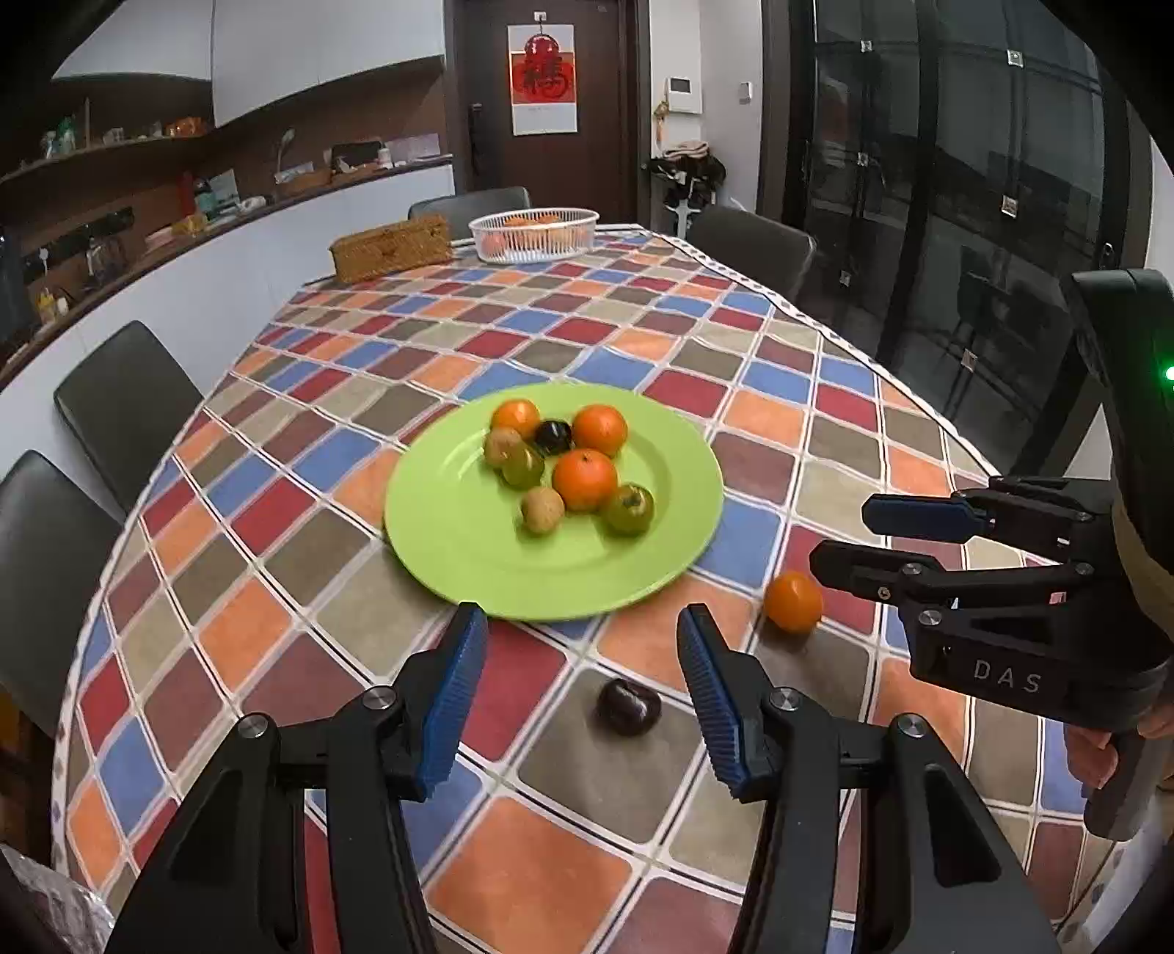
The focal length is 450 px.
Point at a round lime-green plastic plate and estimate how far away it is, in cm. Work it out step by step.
Pixel: (454, 543)
Edges: (383, 522), (723, 480)
Size in pixels = sqrt((723 - 383)^2 + (522 - 480)^2) = 343 px
Real size: about 21.4 cm
Depth = focal length * real size / size in pixels = 450 * 21.4 / 343 = 28.1 cm
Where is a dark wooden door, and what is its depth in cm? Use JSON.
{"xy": [587, 155], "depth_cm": 185.3}
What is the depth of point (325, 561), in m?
0.26
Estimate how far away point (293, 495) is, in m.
0.31
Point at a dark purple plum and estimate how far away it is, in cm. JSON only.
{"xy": [627, 705], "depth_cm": 17.7}
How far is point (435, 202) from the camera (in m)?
1.03
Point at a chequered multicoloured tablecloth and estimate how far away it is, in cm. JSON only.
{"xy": [307, 505], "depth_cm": 30.0}
